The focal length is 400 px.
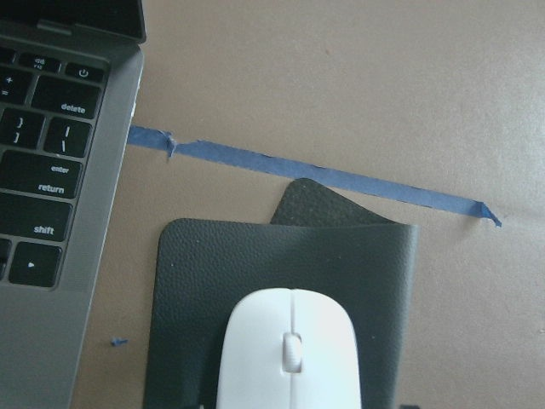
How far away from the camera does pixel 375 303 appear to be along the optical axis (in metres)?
0.188

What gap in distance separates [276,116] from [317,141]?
26mm

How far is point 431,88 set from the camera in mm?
243

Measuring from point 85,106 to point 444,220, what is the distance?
0.640ft

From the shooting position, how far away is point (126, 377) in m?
0.168

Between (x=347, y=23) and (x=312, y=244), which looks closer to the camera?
(x=312, y=244)

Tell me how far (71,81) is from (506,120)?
9.94 inches

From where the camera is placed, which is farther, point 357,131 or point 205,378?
point 357,131

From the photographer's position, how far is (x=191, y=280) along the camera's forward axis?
182mm

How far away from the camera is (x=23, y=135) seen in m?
0.170

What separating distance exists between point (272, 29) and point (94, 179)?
128mm

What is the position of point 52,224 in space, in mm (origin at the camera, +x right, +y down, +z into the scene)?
(-92, 7, 166)

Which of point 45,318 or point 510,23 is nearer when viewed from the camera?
point 45,318

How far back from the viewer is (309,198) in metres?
0.205

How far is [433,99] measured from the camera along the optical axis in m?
0.242

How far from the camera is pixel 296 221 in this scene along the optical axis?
20.1 cm

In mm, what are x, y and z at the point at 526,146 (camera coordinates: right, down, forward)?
(163, -39, 253)

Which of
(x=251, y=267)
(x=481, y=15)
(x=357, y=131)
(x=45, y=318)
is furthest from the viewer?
(x=481, y=15)

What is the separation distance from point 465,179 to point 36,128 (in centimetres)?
22.7

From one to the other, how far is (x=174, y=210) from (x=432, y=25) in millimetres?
202

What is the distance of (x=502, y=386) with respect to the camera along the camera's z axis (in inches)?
8.34

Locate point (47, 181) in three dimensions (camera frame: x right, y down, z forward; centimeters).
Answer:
(-9.6, -1.1, 16.9)

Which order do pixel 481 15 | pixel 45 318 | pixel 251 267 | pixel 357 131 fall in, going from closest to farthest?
1. pixel 45 318
2. pixel 251 267
3. pixel 357 131
4. pixel 481 15
